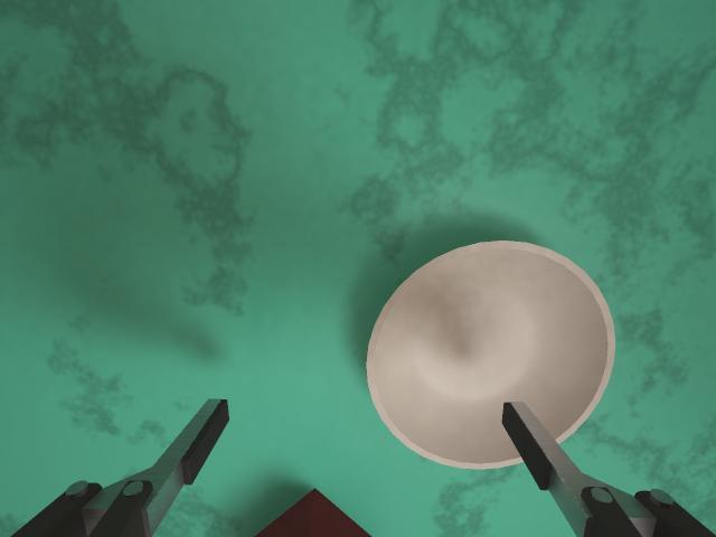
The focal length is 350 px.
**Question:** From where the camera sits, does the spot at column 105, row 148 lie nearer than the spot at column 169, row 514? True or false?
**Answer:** true

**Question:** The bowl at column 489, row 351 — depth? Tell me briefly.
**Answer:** 16 centimeters.

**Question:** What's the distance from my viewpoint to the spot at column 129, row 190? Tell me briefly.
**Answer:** About 14 centimeters from the camera.

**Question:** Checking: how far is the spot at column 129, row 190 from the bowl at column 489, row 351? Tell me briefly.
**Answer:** Roughly 17 centimeters in a straight line.

